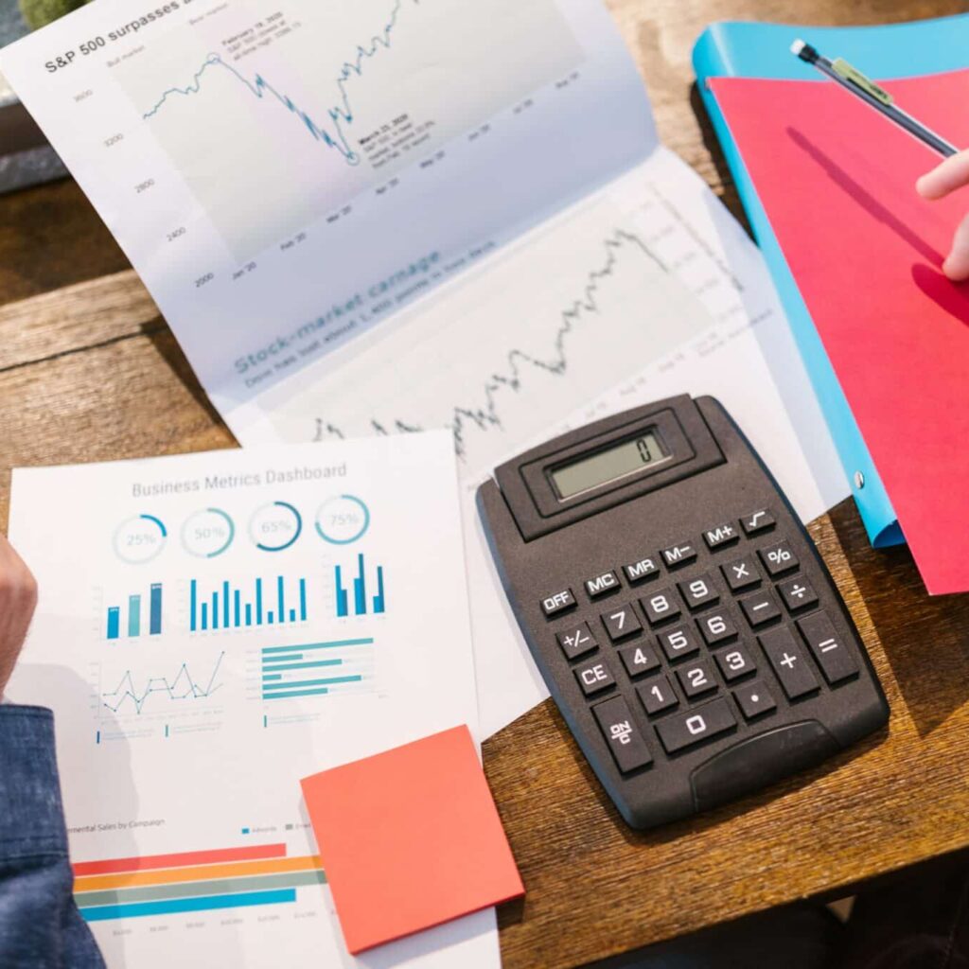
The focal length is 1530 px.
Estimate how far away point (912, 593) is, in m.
0.684
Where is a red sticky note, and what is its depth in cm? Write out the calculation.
Location: (411, 839)
Edges: (343, 936), (473, 742)
Size in pixels = sqrt((473 - 343)^2 + (936 - 742)^2) = 234 px
True size ≈ 9.8 cm
Distance = focal length * true size / size in pixels = 1530 * 9.8 / 234 = 64.1 cm
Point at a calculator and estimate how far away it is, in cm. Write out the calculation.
Location: (678, 607)
Edges: (568, 433), (783, 776)
Size in pixels = sqrt((783 - 568)^2 + (776 - 433)^2) = 405 px
True size ≈ 17.6 cm
Distance = focal length * true size / size in pixels = 1530 * 17.6 / 405 = 66.5 cm
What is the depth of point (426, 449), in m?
0.716
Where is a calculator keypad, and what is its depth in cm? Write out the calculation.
Location: (698, 640)
Edges: (576, 680), (818, 602)
Size in pixels = sqrt((818 - 576)^2 + (680 - 602)^2) = 254 px
True size ≈ 10.9 cm
Distance = focal length * true size / size in pixels = 1530 * 10.9 / 254 = 65.7 cm
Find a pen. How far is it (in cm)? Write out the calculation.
Location: (872, 96)
Edges: (795, 42), (954, 154)
Size in pixels = sqrt((954 - 795)^2 + (154 - 42)^2) = 194 px
True size ≈ 9.3 cm
Distance = focal length * true size / size in pixels = 1530 * 9.3 / 194 = 73.3 cm
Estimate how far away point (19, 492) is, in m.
0.704
